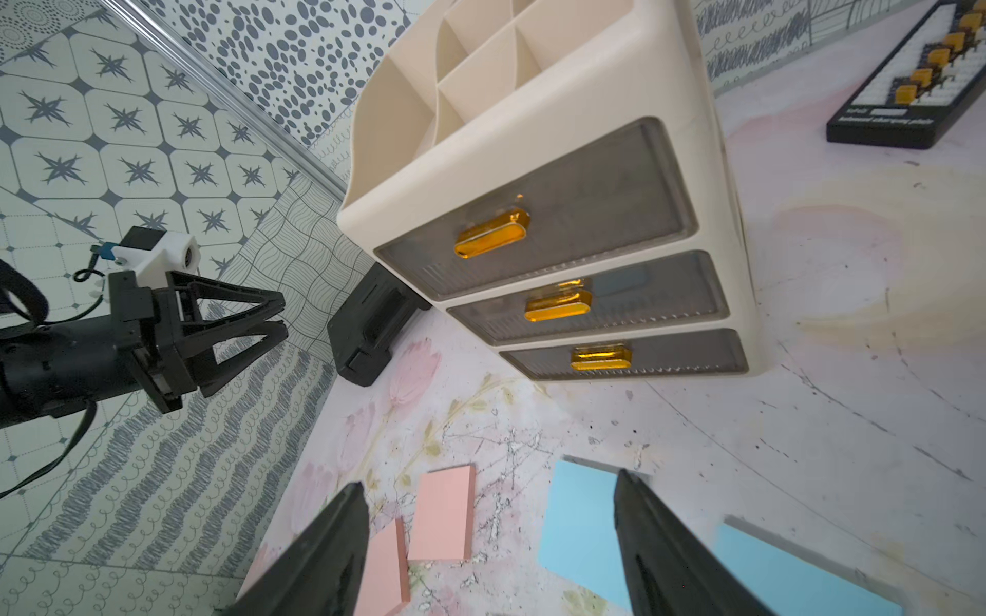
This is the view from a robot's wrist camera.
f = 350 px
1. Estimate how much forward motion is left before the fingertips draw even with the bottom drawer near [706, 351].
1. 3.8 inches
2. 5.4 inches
2. 5.4 inches
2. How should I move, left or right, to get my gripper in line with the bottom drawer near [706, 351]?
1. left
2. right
2. right
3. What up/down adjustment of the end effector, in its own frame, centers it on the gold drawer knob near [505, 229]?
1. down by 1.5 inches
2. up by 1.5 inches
2. up by 1.5 inches
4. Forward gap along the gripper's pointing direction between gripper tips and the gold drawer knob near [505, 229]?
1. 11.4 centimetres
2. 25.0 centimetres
1. 11.4 centimetres
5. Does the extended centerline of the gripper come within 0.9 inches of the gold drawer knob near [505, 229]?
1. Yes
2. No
2. No
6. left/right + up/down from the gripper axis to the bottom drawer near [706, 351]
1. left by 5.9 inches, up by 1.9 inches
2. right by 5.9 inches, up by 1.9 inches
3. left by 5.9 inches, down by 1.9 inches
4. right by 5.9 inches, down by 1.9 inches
4. right by 5.9 inches, down by 1.9 inches
